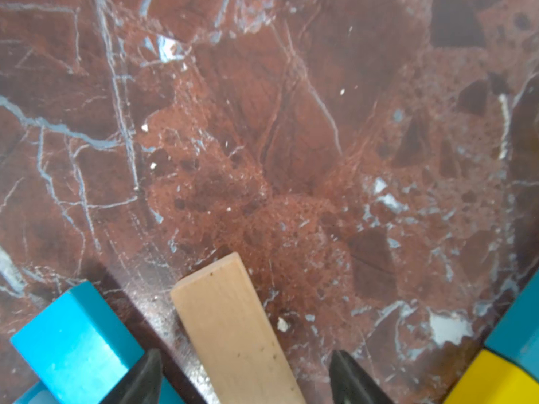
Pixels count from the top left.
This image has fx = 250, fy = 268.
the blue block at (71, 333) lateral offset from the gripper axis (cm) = left 6.6
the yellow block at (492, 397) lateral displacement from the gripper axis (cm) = right 10.3
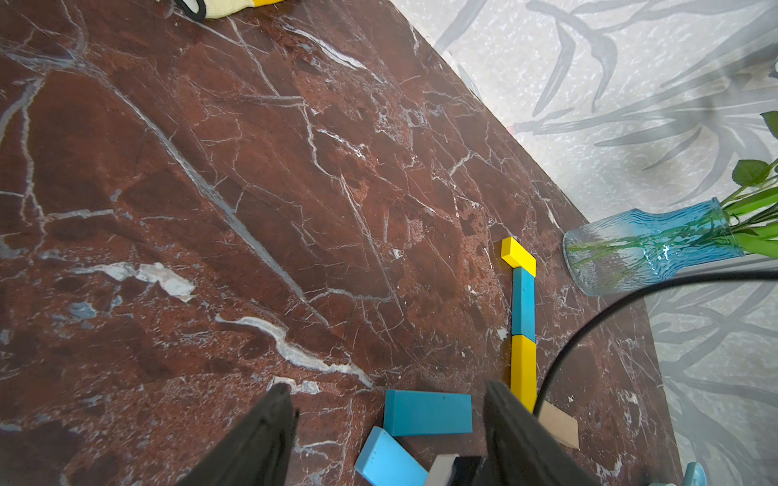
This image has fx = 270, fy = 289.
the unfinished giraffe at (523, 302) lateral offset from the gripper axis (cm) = right 18.0
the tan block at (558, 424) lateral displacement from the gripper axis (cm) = right 20.7
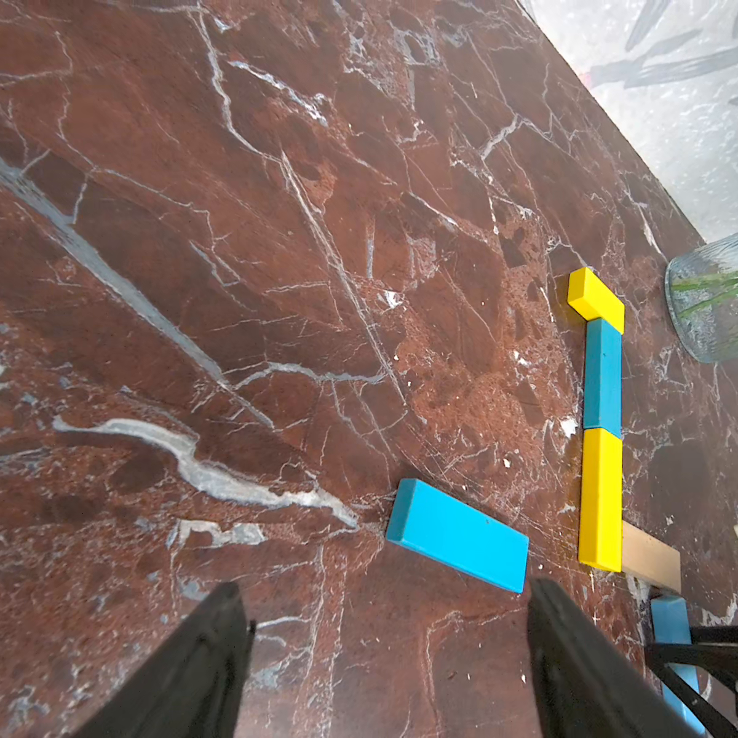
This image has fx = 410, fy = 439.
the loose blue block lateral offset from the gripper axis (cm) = right 3.7
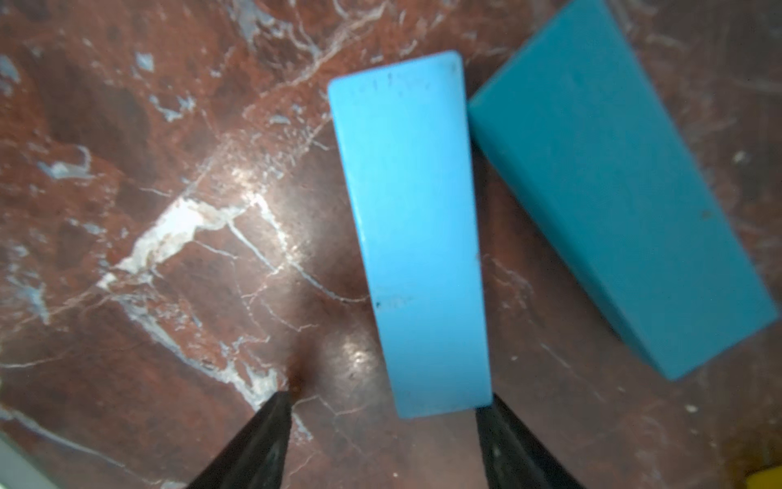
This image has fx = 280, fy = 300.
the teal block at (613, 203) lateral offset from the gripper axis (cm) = right 5.2
